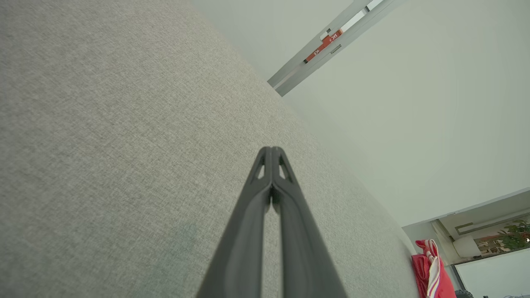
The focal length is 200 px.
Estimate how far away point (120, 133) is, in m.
0.148
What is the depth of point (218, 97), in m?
0.248
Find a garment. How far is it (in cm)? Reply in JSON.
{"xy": [435, 286], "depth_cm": 40.9}
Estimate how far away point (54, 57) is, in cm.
14.0
